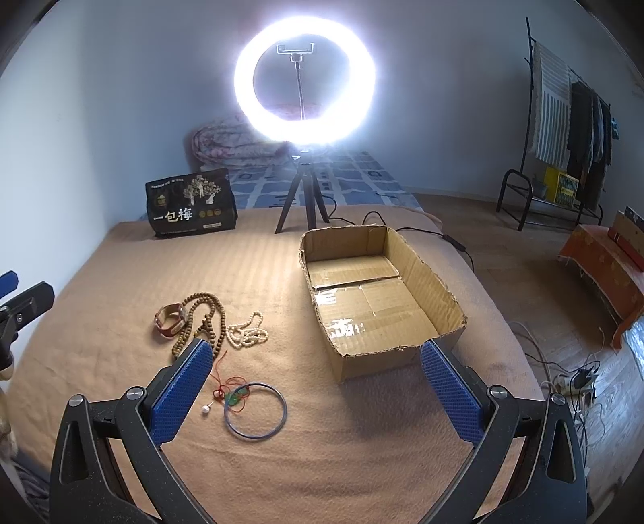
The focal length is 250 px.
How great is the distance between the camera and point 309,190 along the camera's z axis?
48.4 centimetres

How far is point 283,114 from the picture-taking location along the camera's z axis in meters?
0.404

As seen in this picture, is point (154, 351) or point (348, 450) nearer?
point (348, 450)

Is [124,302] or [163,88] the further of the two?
[163,88]

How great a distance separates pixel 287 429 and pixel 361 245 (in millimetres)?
343

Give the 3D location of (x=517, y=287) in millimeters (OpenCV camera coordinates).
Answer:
(919, 88, 863)

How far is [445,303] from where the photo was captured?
0.986ft

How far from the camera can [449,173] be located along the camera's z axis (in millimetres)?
1664

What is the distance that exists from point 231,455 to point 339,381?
147mm

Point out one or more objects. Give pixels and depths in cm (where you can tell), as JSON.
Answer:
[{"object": "open cardboard box", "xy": [427, 278], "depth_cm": 34.3}, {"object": "thin bangle", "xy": [258, 411]}]

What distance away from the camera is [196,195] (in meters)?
0.536

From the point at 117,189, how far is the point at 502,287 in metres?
1.569

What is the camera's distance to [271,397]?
0.252m

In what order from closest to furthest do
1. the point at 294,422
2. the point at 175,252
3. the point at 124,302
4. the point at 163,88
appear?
the point at 294,422 < the point at 124,302 < the point at 175,252 < the point at 163,88

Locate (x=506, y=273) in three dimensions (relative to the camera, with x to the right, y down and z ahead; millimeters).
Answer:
(927, 27, 950)

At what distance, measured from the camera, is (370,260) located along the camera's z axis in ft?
1.504

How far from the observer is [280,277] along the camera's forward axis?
43.1 centimetres

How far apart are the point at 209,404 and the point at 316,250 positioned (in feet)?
1.020
